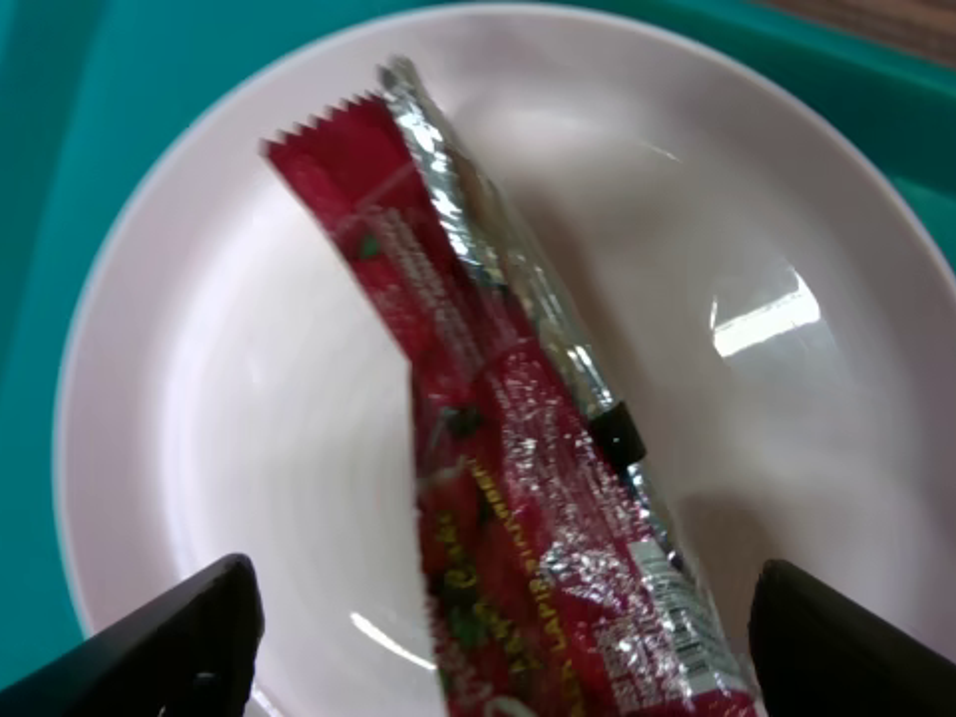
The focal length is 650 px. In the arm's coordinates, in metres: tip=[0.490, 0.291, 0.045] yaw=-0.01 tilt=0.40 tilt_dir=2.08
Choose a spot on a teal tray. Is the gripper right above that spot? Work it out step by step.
Teal tray: at (98, 72)
Going straight down, the gripper lands at: (530, 532)
Error right in the picture ≈ -0.114 m
Error up in the picture ≈ 0.099 m
Picture right, in the arm's axes = (cos(yaw), sin(yaw)) = (cos(-0.01), sin(-0.01)) = (1.000, -0.010)
Picture up, in the arm's axes = (-sin(yaw), cos(yaw)) = (0.010, 1.000)
Move = error right × picture right + error up × picture up = -0.114 × (1.000, -0.010) + 0.099 × (0.010, 1.000) = (-0.113, 0.100) m
New position = tip + move = (0.490, 0.291) + (-0.113, 0.100) = (0.377, 0.391) m
Length of the move = √((-0.113)² + 0.100²) = 0.151 m
Lined up (within 0.02 m)? 0.151 ≥ 0.02, so no
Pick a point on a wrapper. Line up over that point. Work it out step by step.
Wrapper: at (576, 628)
Going straight down, the gripper lands at: (530, 532)
Error right in the picture ≈ 0.008 m
Error up in the picture ≈ -0.020 m
Picture right, in the arm's axes = (cos(yaw), sin(yaw)) = (cos(-0.01), sin(-0.01)) = (1.000, -0.010)
Picture up, in the arm's axes = (-sin(yaw), cos(yaw)) = (0.010, 1.000)
Move = error right × picture right + error up × picture up = 0.008 × (1.000, -0.010) + (-0.020) × (0.010, 1.000) = (0.008, -0.020) m
New position = tip + move = (0.490, 0.291) + (0.008, -0.020) = (0.498, 0.271) m
Length of the move = √(0.008² + (-0.020)²) = 0.022 m
Lined up to begin with (within 0.02 m)? 0.022 ≥ 0.02, so no
